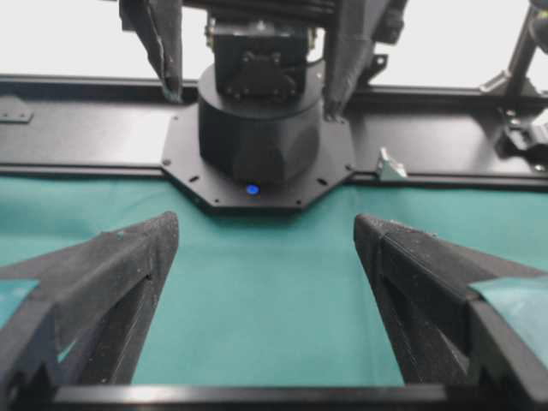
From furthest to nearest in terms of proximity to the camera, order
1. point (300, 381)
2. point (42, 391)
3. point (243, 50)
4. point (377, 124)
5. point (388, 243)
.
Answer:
point (377, 124)
point (243, 50)
point (300, 381)
point (388, 243)
point (42, 391)

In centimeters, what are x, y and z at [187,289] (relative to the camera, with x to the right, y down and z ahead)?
(-6.7, 7.7, 47.2)

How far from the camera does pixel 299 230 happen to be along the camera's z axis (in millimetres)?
523

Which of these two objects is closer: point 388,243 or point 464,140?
point 388,243

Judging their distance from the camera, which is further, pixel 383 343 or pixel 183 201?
pixel 183 201

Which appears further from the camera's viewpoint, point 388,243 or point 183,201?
point 183,201

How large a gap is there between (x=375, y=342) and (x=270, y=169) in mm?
191

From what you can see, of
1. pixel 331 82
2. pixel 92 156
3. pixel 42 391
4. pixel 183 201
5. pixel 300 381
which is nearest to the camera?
pixel 42 391

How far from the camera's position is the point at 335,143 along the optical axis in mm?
591

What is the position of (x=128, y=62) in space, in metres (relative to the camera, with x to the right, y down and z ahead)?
(-0.204, -0.208, 0.809)

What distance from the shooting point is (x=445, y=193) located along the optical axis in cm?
56.3

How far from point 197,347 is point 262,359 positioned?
53 millimetres

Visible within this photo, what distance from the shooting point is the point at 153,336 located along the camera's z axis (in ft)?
1.438

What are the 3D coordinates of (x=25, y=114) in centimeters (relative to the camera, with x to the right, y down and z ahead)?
(-29.2, -10.6, 65.9)

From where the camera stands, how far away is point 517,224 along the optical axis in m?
0.537

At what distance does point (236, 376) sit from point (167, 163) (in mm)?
241

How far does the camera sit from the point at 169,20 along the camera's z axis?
0.201 m

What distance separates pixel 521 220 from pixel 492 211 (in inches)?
1.10

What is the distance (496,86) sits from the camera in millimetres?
687

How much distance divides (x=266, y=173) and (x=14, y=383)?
0.456 metres

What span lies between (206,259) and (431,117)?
13.91 inches

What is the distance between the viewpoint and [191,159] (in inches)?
22.17

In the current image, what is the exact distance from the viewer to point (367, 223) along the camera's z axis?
0.523 ft
